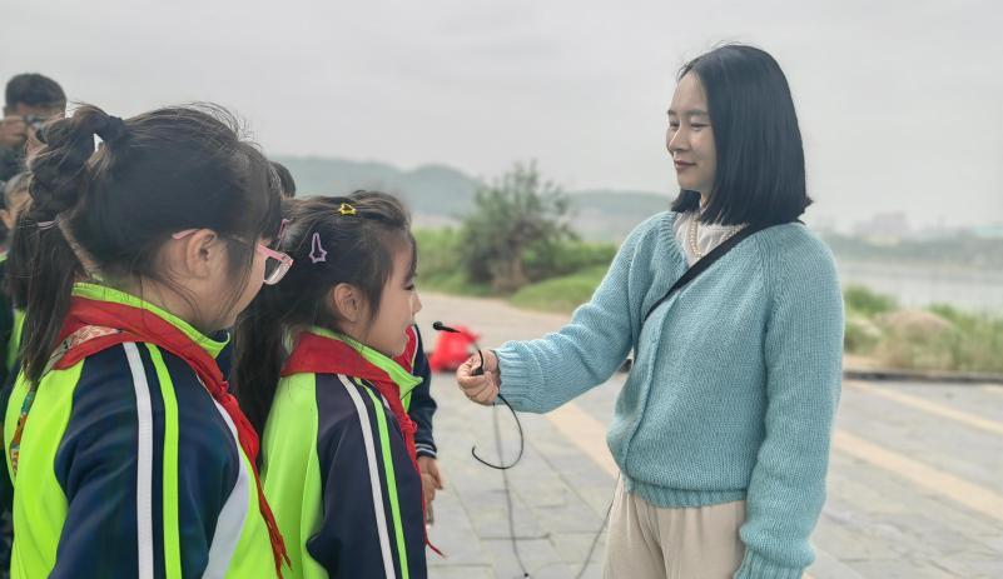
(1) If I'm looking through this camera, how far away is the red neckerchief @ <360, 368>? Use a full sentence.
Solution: In camera coordinates, the red neckerchief @ <360, 368> has a depth of 1.64 meters.
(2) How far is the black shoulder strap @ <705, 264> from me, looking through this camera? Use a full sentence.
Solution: In this image, the depth of the black shoulder strap @ <705, 264> is roughly 1.74 meters.
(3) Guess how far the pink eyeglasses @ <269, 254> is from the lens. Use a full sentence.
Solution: Measured from the camera, the pink eyeglasses @ <269, 254> is 1.46 meters away.
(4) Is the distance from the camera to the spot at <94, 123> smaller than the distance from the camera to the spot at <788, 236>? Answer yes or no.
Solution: Yes.
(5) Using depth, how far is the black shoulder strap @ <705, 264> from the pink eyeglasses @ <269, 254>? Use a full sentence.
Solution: The pink eyeglasses @ <269, 254> lies at a distance from the black shoulder strap @ <705, 264> of about 0.58 meters.
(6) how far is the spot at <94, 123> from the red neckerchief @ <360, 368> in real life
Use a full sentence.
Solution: Going straight from the red neckerchief @ <360, 368> to the spot at <94, 123> covers 0.46 meters.
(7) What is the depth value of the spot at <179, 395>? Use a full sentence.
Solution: The camera is separated from the spot at <179, 395> by 1.30 meters.
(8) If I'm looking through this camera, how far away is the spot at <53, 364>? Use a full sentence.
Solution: The spot at <53, 364> lies at roughly 1.32 meters from the camera.
